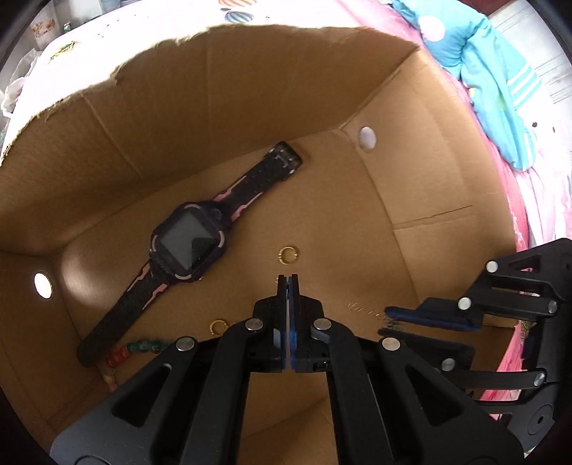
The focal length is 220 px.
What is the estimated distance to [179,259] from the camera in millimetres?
118

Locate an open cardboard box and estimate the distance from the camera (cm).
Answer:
(250,89), 8.3 cm

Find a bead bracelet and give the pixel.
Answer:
(142, 347)

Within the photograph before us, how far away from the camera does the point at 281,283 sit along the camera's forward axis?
10.7 centimetres

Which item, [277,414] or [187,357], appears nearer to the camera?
[187,357]

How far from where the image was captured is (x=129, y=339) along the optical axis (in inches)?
4.22

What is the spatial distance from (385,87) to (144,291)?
0.702ft

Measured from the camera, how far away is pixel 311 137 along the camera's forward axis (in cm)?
17.0

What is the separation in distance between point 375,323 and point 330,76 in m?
0.183

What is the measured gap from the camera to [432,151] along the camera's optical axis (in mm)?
117

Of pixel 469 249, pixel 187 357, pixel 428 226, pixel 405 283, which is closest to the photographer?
pixel 187 357

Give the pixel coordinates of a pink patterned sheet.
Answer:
(142,28)

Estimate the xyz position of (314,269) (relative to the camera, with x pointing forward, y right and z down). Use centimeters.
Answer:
(15.4, 1.9, 3.0)

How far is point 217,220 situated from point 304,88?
3.56 inches

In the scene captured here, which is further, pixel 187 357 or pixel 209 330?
pixel 209 330

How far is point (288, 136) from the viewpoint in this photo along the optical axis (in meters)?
0.155

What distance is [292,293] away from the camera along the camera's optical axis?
3.88 inches

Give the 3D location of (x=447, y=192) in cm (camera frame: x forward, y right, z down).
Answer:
(11.8, 10.8, -2.4)

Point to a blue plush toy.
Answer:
[501,89]

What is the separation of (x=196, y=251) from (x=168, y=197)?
44 millimetres

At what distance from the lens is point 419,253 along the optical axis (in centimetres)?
16.2
